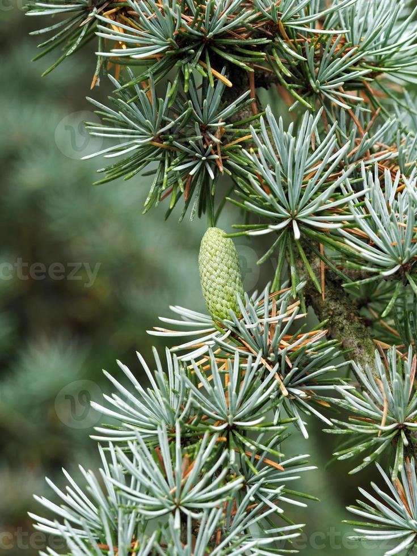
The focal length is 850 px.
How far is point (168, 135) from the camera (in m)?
0.36
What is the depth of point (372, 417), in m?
0.34
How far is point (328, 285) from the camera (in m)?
0.38
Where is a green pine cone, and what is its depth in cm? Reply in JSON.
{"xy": [220, 274], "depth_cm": 35.2}
